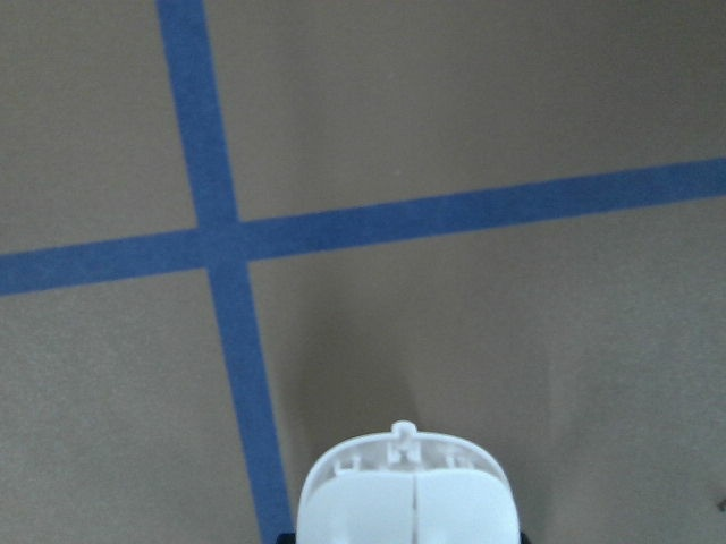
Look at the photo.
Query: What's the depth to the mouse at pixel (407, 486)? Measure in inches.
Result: Estimated at 5.2in.
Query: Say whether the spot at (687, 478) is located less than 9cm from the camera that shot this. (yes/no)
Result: no
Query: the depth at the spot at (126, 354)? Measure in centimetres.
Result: I'd say 14.4cm.
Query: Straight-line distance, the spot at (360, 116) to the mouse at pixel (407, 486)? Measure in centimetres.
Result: Straight line: 9.3cm.
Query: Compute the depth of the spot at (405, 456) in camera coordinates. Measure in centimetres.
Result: 14.1cm, roughly.
